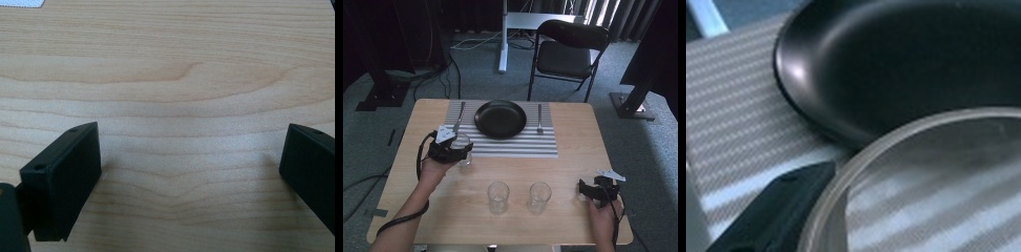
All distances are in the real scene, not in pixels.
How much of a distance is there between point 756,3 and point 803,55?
4.631 ft

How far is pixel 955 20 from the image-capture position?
1.220ft

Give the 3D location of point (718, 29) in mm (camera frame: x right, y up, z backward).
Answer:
(-357, 256, -1535)

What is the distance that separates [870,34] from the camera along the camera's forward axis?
0.368 m

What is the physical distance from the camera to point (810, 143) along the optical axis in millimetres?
309

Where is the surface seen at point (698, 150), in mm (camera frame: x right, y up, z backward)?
(-86, -15, -317)

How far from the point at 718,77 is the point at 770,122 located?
0.064 m

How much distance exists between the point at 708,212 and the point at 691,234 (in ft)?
0.054

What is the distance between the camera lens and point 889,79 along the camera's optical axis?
13.13 inches

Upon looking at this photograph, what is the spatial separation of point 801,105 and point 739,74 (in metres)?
0.087

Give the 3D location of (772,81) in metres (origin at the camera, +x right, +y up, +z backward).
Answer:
(-0.051, 0.028, -0.358)

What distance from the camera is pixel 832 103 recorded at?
0.314 m

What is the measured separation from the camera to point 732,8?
5.550 feet

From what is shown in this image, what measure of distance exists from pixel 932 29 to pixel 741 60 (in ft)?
0.435

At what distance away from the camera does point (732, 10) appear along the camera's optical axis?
5.524ft

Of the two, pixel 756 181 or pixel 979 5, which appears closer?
pixel 756 181

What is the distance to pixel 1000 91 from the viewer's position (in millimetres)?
313

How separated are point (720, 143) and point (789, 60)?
0.065 m

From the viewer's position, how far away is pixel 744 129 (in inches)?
12.80
